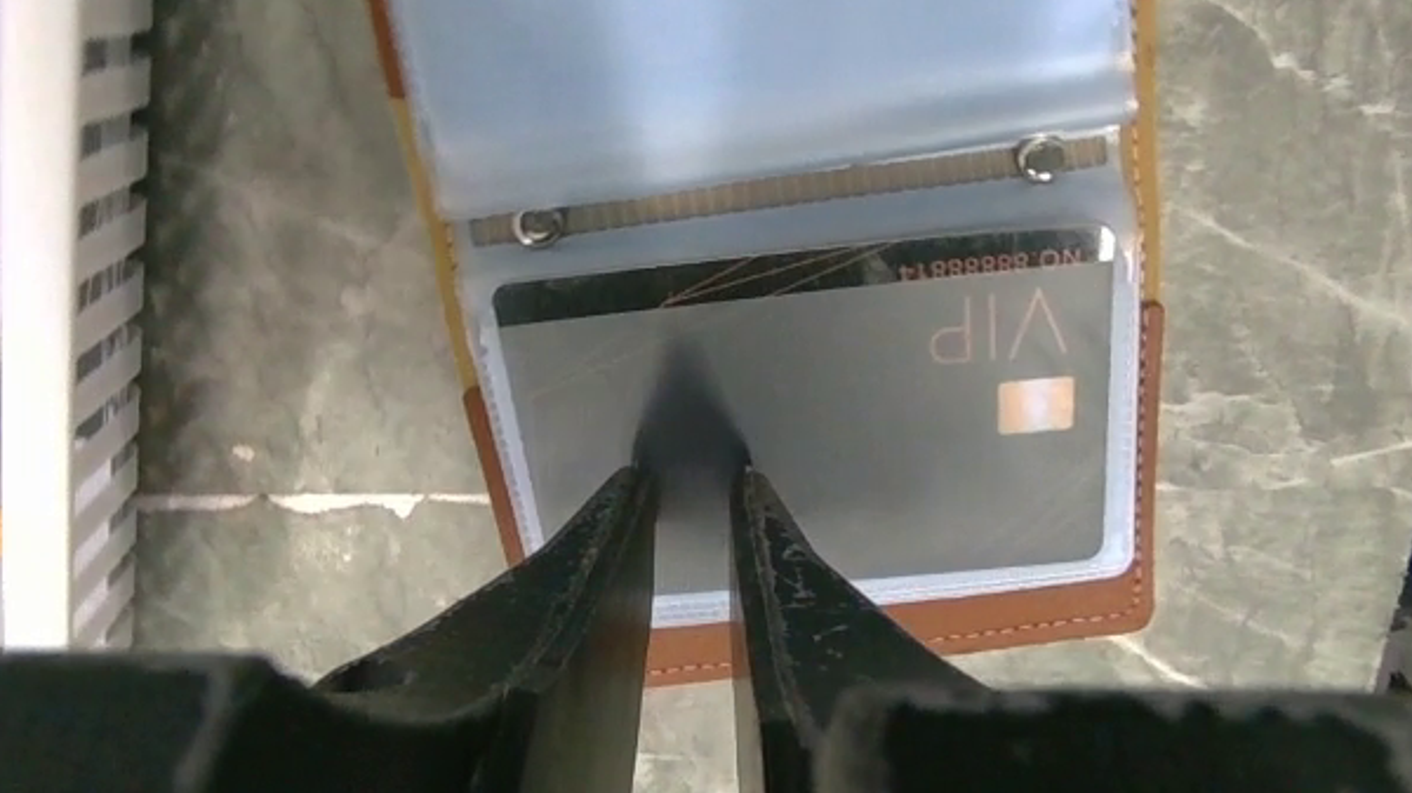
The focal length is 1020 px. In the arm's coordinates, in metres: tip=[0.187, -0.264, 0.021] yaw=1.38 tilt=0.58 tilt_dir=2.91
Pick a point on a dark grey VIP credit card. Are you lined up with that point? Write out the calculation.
Dark grey VIP credit card: at (869, 436)
Going straight down, the gripper lands at: (693, 473)
Offset right in the image ≈ 0.027 m
Offset up in the image ≈ 0.006 m
Image right, in the arm's axes = (cos(yaw), sin(yaw)) = (cos(1.38), sin(1.38)) = (0.190, 0.982)
Image up, in the arm's axes = (-sin(yaw), cos(yaw)) = (-0.982, 0.190)
Move = offset right × image right + offset up × image up = 0.027 × (0.190, 0.982) + 0.006 × (-0.982, 0.190) = (-0.001, 0.028) m
New position = tip + move = (0.187, -0.264) + (-0.001, 0.028) = (0.186, -0.236) m
Distance to move = √((-0.001)² + 0.028²) = 0.028 m
Lined up (within 0.02 m)? 0.028 ≥ 0.02, so no
